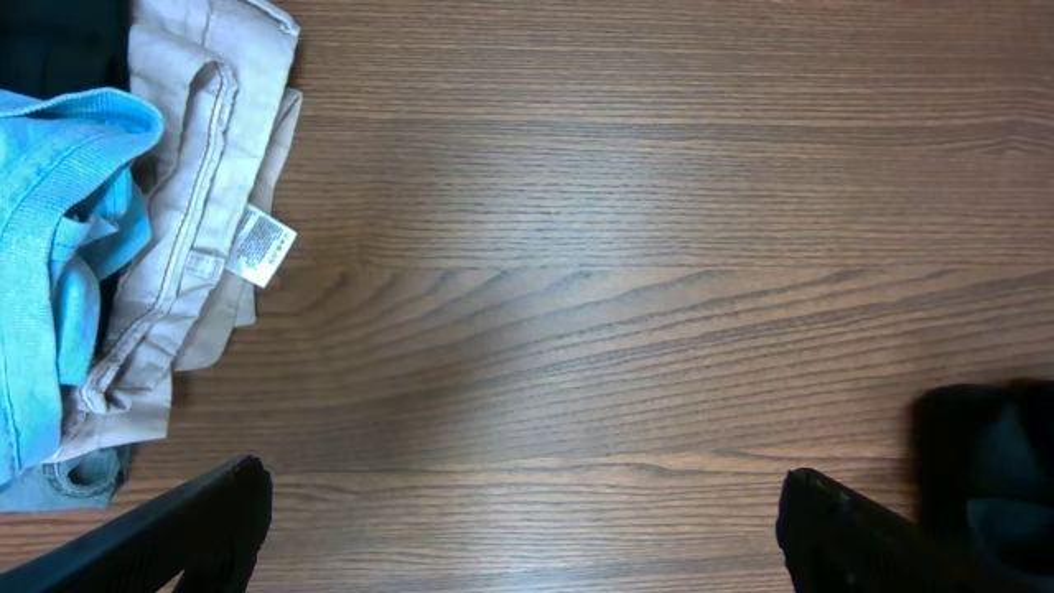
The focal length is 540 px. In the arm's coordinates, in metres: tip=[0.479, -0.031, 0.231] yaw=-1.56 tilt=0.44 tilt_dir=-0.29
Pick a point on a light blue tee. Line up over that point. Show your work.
Light blue tee: at (74, 134)
Where the gripper would land: (474, 338)
Error right in the picture: about -0.144 m
Error up in the picture: about 0.087 m
Picture right, in the arm's axes = (cos(yaw), sin(yaw)) = (cos(-1.56), sin(-1.56)) = (0.011, -1.000)
Picture up, in the arm's axes = (-sin(yaw), cos(yaw)) = (1.000, 0.011)
Move = error right * picture right + error up * picture up = -0.144 * (0.011, -1.000) + 0.087 * (1.000, 0.011) = (0.085, 0.145) m
Goal = tip + move = (0.479, -0.031) + (0.085, 0.145) = (0.564, 0.114) m
Distance to move = sqrt(0.085^2 + 0.145^2) = 0.168 m
Lined up already (within 0.02 m)? 0.168 >= 0.02, so no
